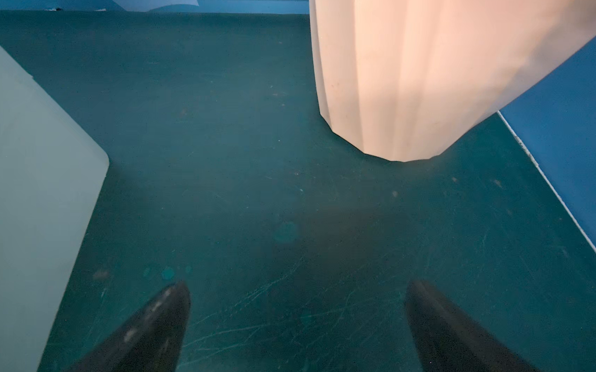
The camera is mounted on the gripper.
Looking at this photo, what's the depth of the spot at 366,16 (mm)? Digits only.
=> 116
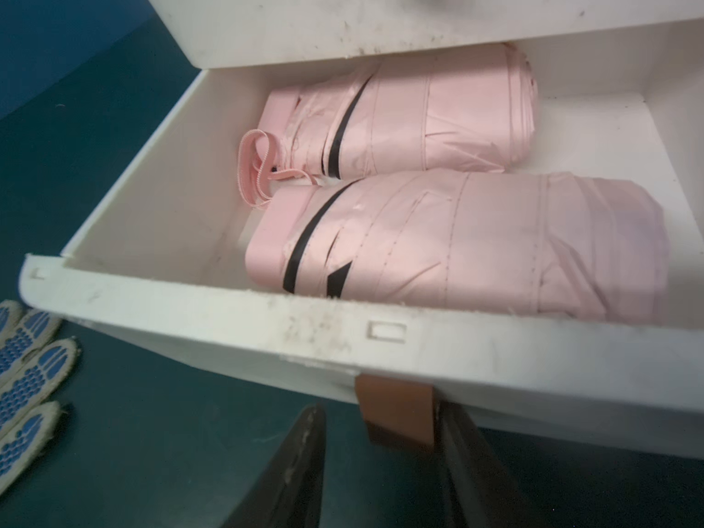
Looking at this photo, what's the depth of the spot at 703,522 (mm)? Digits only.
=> 93
